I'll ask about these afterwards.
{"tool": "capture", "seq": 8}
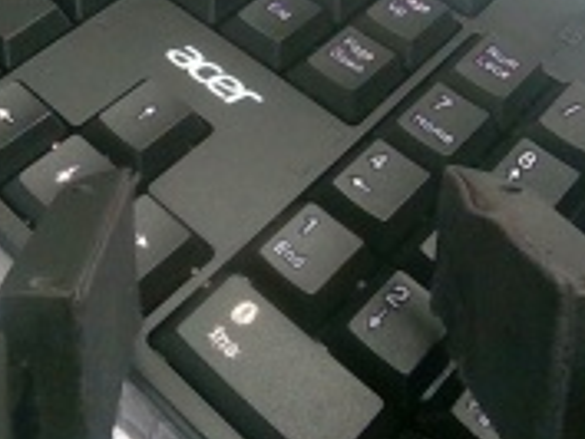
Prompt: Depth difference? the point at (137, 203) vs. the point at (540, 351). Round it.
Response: 0.05 meters

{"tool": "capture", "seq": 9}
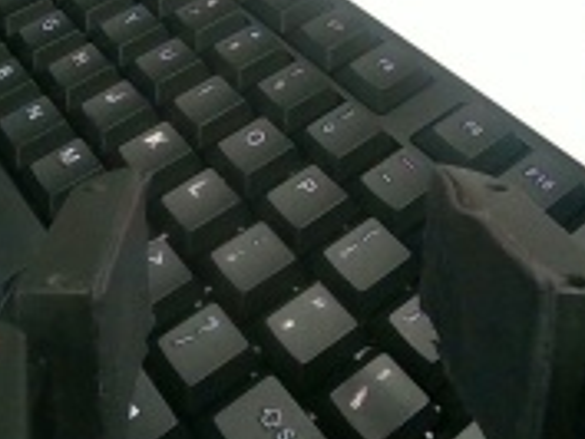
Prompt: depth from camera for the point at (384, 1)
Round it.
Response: 0.23 meters

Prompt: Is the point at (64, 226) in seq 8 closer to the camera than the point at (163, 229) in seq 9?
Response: yep

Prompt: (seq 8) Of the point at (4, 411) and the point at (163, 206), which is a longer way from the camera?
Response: the point at (163, 206)

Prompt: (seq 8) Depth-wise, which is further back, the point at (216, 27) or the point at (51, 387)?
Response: the point at (216, 27)

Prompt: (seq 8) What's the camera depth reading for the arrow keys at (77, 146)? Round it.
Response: 0.13 meters

